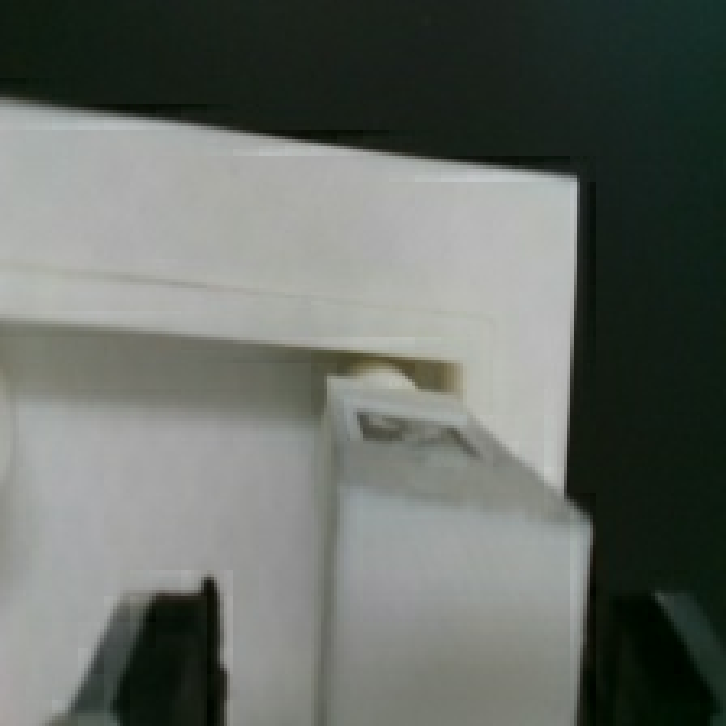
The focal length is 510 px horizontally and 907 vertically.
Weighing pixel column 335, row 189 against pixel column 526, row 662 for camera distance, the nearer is pixel column 526, row 662.
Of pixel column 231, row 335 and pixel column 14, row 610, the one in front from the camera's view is pixel column 231, row 335.
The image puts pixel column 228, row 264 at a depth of 0.12 meters.
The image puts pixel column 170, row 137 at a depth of 0.11 meters.
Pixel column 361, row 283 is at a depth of 0.12 meters.
